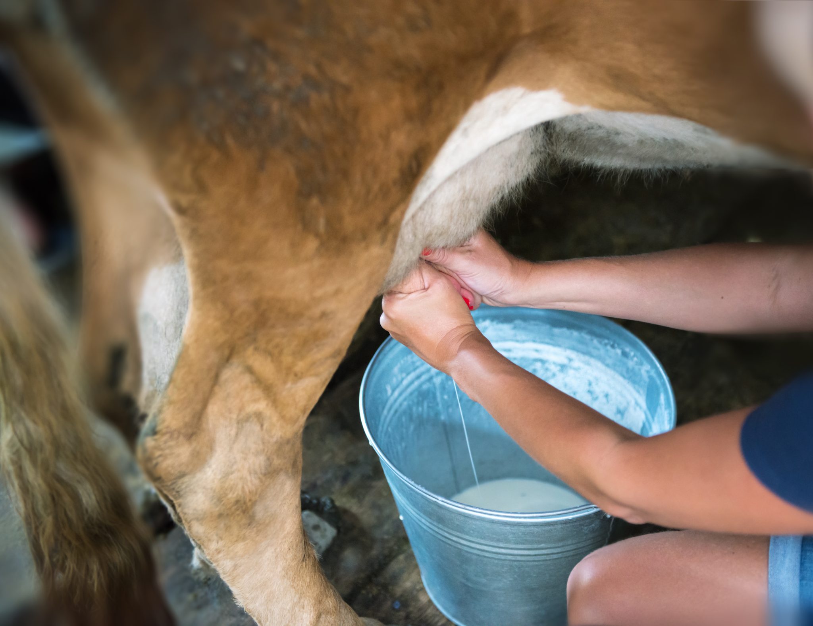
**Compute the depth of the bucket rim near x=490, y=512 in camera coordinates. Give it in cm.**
Roughly 105.2 cm.

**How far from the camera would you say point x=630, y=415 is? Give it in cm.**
Roughly 131.5 cm.

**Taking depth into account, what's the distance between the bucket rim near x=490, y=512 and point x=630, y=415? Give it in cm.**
Roughly 33.2 cm.

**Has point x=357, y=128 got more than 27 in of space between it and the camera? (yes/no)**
Yes.

